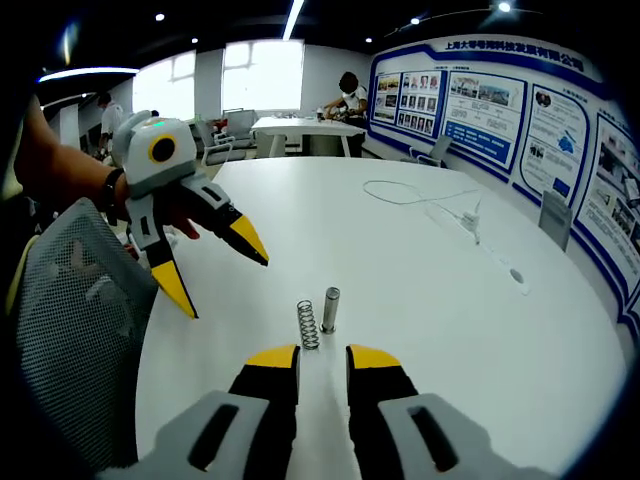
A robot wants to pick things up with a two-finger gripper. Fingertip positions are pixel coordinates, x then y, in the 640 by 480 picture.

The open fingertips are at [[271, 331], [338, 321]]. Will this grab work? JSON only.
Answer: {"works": false, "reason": "slips"}

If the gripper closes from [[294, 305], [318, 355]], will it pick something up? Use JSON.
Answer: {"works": true}

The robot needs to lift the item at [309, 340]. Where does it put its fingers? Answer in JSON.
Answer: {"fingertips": [[304, 292], [314, 367]]}

